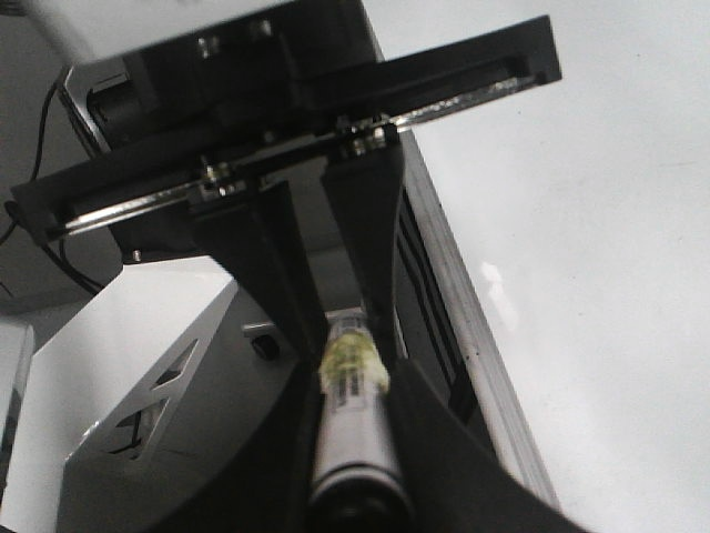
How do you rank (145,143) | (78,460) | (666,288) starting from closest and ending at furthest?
(145,143)
(666,288)
(78,460)

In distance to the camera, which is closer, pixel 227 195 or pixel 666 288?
pixel 227 195

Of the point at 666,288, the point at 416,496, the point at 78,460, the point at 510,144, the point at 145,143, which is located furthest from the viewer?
the point at 78,460

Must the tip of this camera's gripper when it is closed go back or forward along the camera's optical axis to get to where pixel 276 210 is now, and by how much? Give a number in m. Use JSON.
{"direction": "forward", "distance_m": 0.033}

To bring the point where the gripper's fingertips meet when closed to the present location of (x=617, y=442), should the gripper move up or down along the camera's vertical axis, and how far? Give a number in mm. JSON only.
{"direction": "down", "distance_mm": 50}

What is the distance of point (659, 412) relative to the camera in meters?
0.236

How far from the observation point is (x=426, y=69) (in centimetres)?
14.1

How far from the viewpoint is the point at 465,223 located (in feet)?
1.109

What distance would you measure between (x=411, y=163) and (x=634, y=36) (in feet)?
0.506

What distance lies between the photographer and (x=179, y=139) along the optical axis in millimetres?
143

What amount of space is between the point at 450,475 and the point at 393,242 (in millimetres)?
90

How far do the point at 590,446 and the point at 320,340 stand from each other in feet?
0.517

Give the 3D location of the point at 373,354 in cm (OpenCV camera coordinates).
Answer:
(0.3, 2.1, 11.6)

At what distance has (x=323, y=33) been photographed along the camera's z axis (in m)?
0.131

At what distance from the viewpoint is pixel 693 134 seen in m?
0.281

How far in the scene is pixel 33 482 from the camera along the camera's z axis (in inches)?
17.96

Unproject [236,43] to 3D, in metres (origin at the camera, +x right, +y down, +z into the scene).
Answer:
(-0.030, -0.051, 0.132)

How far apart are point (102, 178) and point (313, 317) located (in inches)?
2.71

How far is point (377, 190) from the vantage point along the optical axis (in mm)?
151

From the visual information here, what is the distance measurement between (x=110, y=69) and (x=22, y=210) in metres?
0.270

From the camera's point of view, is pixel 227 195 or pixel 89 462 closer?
pixel 227 195

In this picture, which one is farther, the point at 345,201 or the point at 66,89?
the point at 66,89

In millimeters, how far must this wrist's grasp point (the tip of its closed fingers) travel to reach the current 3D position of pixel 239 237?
57

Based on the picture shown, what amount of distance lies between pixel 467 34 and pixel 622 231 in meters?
0.210

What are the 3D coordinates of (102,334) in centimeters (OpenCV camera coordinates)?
(-22.3, 7.0, 47.6)

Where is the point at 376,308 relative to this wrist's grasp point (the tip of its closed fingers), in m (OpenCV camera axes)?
(0.004, -0.016, 0.042)

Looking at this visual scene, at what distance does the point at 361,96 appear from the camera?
13.5 cm
